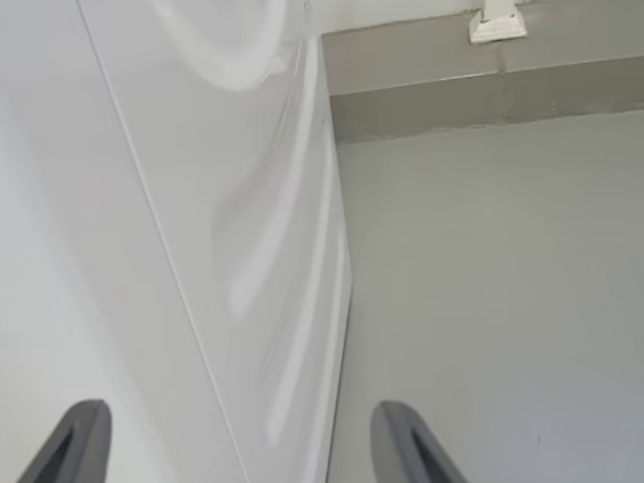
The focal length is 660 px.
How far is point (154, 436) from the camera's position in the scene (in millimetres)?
208

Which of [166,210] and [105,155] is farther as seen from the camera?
[166,210]

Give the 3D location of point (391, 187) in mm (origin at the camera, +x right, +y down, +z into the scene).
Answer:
(87, -62, 843)

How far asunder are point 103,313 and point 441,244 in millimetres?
595

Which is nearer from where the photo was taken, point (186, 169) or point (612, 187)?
point (186, 169)

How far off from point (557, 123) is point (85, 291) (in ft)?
2.725

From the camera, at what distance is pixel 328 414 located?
20.78 inches

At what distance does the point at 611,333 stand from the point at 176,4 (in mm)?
501

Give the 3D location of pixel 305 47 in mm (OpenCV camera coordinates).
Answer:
(-12, -142, 506)

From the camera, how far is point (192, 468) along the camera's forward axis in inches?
9.27

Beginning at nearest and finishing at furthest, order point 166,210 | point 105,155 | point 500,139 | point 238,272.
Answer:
point 105,155 → point 166,210 → point 238,272 → point 500,139

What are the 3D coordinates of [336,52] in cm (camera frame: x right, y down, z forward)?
(2.3, -28.7, 106.0)

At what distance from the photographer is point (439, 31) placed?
41.26 inches

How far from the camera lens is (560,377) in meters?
0.571

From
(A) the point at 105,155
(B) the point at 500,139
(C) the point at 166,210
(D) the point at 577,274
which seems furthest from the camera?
(B) the point at 500,139

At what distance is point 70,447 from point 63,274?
9.1cm

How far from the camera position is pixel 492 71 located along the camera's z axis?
0.912 metres

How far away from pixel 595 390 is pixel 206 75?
432 millimetres

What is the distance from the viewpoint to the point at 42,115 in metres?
0.154

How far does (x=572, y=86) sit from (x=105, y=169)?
2.709ft

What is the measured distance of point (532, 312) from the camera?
0.638 m

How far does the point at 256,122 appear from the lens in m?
0.348

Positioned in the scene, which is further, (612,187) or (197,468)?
(612,187)
